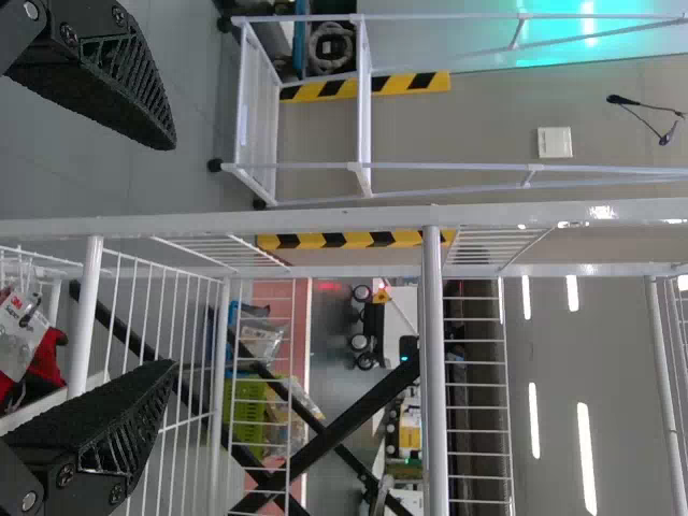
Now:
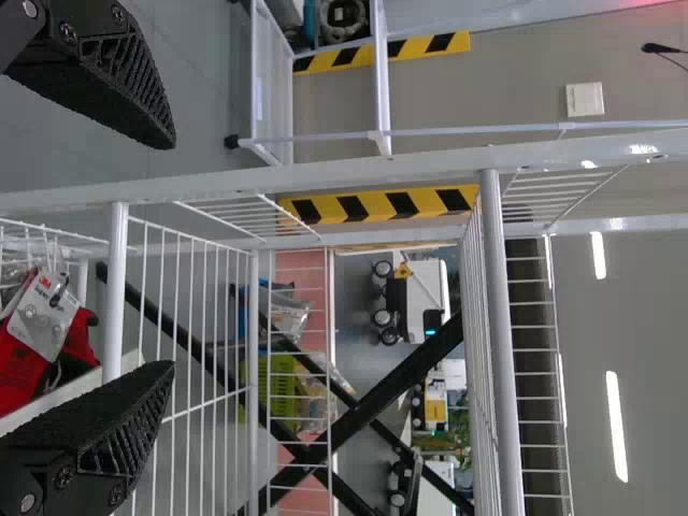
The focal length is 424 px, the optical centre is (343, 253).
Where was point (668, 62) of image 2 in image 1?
[629, 114]
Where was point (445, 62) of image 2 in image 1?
[426, 100]
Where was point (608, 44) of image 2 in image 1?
[577, 93]
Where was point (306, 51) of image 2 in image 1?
[294, 80]
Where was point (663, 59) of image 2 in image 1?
[625, 110]
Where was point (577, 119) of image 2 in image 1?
[547, 161]
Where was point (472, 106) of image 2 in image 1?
[449, 143]
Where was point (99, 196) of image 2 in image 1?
[76, 229]
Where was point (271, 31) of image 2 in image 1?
[260, 61]
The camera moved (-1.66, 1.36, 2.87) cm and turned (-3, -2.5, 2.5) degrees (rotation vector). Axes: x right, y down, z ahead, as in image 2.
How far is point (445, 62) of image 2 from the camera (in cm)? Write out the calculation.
In image 1: (426, 100)
Lens distortion: small
Corrected for the turn = (426, 100) rotated by (3, 2.5, -2.5) degrees = (440, 69)
Shift in y = 69 - 62 = 7 px, too small to triangulate
Estimated depth: about 161.9 cm
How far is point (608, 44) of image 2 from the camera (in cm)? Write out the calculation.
In image 1: (577, 93)
Lens distortion: small
Corrected for the turn = (577, 93) rotated by (3, 2.5, -2.5) degrees = (599, 52)
Shift in x = 599 - 608 = -9 px, too small to triangulate
Estimated depth: about 148.9 cm
